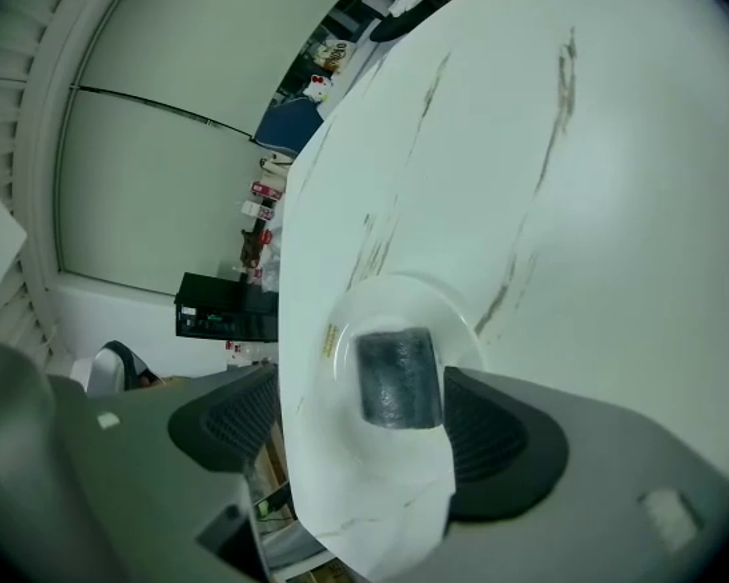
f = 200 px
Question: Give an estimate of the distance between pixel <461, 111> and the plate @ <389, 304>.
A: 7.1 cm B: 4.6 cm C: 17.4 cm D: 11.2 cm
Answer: C

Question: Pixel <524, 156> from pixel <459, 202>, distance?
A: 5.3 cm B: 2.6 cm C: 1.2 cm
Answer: A

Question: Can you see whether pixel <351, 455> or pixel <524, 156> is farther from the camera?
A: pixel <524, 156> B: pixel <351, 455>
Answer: B

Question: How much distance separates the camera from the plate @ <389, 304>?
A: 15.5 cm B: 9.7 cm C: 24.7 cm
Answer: A

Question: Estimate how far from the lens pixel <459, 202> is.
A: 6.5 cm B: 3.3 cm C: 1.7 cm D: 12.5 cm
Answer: D

